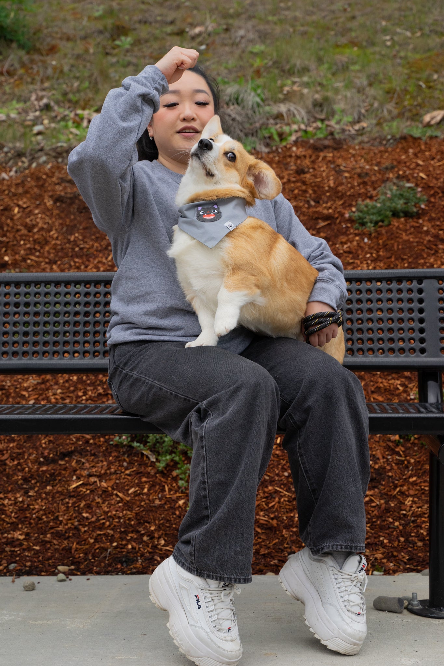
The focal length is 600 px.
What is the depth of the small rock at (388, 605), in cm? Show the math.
Opposite edges: (373, 603), (404, 605)
Physical size ~ 10.8 cm
Size in pixels = sqrt((404 - 373)**2 + (605 - 603)**2) = 31 px
Depth = focal length * physical size / size in pixels = 600 * 10.8 / 31 = 209.0 cm
